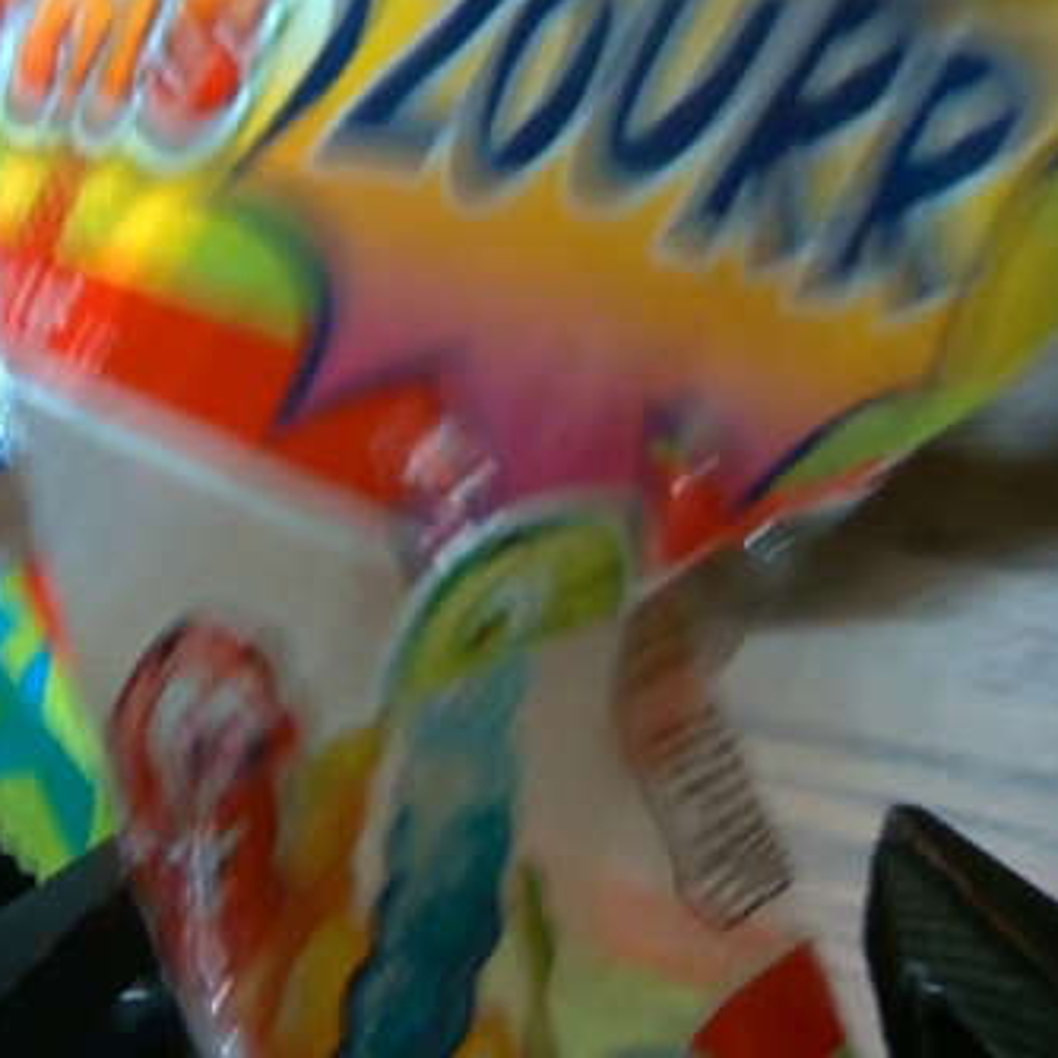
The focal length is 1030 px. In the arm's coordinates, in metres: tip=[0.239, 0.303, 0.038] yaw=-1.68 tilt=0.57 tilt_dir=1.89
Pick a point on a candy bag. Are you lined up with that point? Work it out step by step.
Candy bag: pixel (536, 229)
Where the gripper would land: (730, 559)
Gap right in the picture ≈ 0.000 m
Gap up in the picture ≈ 0.061 m
Picture right, in the arm's axes = (cos(yaw), sin(yaw)) = (cos(-1.68), sin(-1.68)) = (-0.109, -0.994)
Picture up, in the arm's axes = (-sin(yaw), cos(yaw)) = (0.994, -0.109)
Move = gap right × picture right + gap up × picture up = 0.000 × (-0.109, -0.994) + 0.061 × (0.994, -0.109) = (0.061, -0.007) m
New position = tip + move = (0.239, 0.303) + (0.061, -0.007) = (0.300, 0.296) m
Distance to move = √(0.061² + (-0.007)²) = 0.061 m
Lined up (within 0.02 m)? 0.061 ≥ 0.02, so no
